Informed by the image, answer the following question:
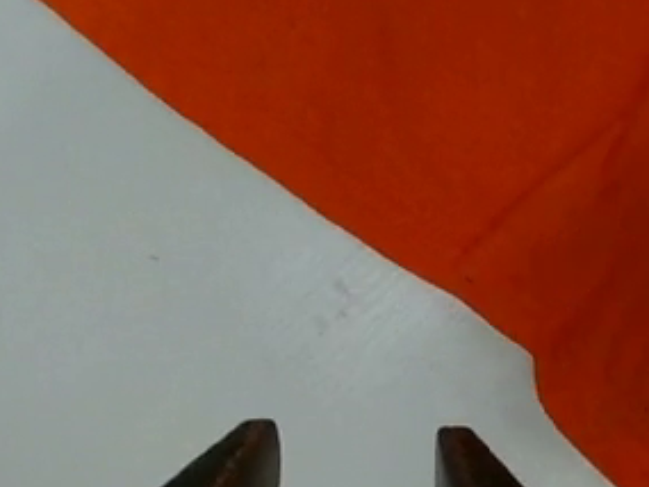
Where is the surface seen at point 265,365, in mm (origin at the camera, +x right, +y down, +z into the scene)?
(-25, 52, 380)

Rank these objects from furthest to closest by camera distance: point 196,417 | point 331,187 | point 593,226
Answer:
point 196,417 → point 331,187 → point 593,226

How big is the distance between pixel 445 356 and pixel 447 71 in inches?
4.38

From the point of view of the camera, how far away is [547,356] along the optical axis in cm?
34.1

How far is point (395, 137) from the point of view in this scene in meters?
0.351

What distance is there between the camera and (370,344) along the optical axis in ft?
1.200

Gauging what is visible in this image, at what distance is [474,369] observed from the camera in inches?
13.95

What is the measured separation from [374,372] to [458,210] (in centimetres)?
7.6

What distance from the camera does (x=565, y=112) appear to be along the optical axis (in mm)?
331

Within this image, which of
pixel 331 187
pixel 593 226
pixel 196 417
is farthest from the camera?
pixel 196 417

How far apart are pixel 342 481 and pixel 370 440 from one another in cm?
2.3

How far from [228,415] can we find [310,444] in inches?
1.53

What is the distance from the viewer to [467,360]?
35.4cm

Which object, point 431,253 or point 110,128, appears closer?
point 431,253

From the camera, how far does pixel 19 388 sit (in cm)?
41.6

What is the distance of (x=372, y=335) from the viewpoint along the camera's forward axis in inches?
14.38

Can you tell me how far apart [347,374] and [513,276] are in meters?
0.081

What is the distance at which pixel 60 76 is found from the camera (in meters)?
0.393

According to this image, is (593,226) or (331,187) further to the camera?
(331,187)

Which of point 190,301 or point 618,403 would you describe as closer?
point 618,403

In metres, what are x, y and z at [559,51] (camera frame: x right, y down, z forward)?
(0.086, -0.070, 0.330)

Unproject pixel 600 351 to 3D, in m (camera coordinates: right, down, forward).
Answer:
(0.107, 0.042, 0.335)

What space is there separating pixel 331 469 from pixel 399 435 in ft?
0.114
